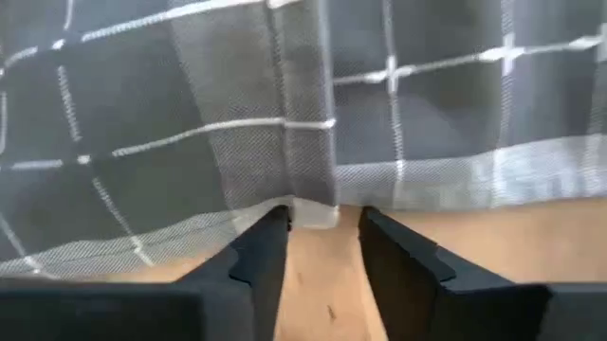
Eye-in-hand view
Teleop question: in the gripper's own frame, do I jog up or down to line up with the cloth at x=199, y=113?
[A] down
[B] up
B
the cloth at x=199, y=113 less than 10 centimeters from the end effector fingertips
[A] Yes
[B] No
A
